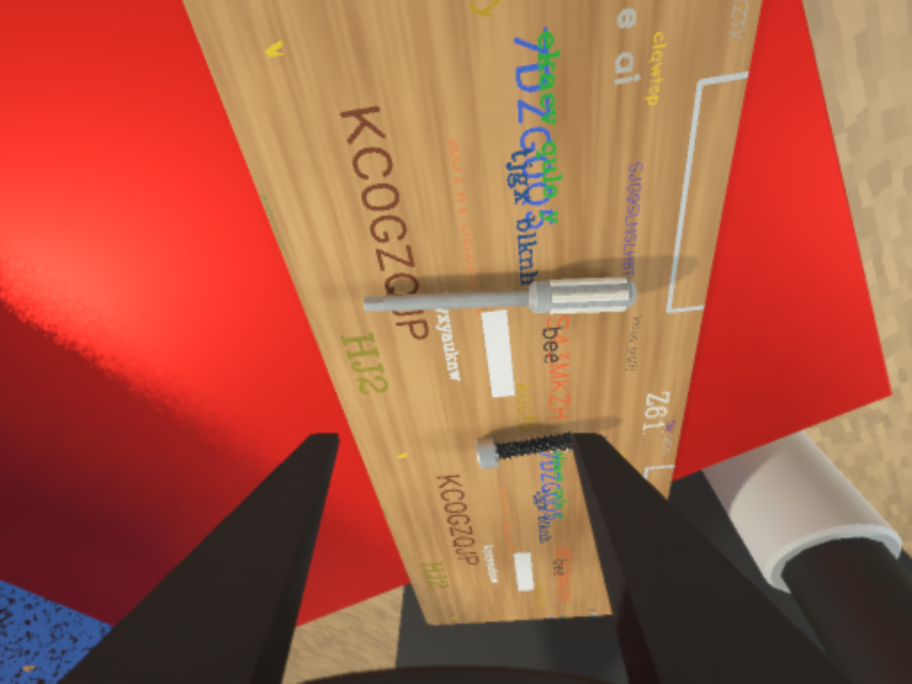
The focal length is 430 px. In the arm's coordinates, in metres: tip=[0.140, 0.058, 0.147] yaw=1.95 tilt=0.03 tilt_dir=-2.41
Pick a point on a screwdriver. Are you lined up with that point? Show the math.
Screwdriver: pixel (537, 298)
Spot straight below the gripper: (457, 277)
Gap right in the picture ≈ 0.037 m
Gap up in the picture ≈ -0.003 m
Picture right, in the arm's axes = (cos(yaw), sin(yaw)) = (cos(1.95), sin(1.95)) = (-0.370, 0.929)
Picture up, in the arm's axes = (-sin(yaw), cos(yaw)) = (-0.929, -0.370)
Move = gap right × picture right + gap up × picture up = 0.037 × (-0.370, 0.929) + (-0.003) × (-0.929, -0.370) = (-0.011, 0.035) m
Target = tip + move = (0.140, 0.058) + (-0.011, 0.035) = (0.129, 0.093) m
Length of the move = √((-0.011)² + 0.035²) = 0.037 m
Lined up (within 0.02 m)? 0.037 ≥ 0.02, so no
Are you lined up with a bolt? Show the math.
Bolt: pixel (515, 447)
Spot straight below the gripper: (457, 277)
Gap right in the picture ≈ 0.035 m
Gap up in the picture ≈ -0.107 m
Picture right, in the arm's axes = (cos(yaw), sin(yaw)) = (cos(1.95), sin(1.95)) = (-0.370, 0.929)
Picture up, in the arm's axes = (-sin(yaw), cos(yaw)) = (-0.929, -0.370)
Move = gap right × picture right + gap up × picture up = 0.035 × (-0.370, 0.929) + (-0.107) × (-0.929, -0.370) = (0.086, 0.072) m
Target = tip + move = (0.140, 0.058) + (0.086, 0.072) = (0.226, 0.130) m
Length of the move = √(0.086² + 0.072²) = 0.112 m
Lined up (within 0.02 m)? 0.112 ≥ 0.02, so no
